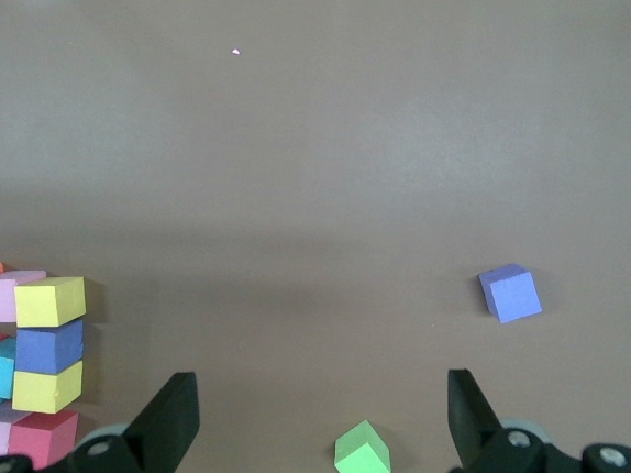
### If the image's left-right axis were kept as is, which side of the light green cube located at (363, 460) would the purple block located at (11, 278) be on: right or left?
Left.

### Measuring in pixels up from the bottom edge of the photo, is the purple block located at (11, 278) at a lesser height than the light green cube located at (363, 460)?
No.

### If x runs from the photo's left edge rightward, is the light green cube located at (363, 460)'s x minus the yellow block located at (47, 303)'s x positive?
Yes.

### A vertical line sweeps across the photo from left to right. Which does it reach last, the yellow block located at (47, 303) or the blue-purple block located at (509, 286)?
The blue-purple block.

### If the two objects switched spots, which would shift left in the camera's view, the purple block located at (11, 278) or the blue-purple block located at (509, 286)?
The blue-purple block.

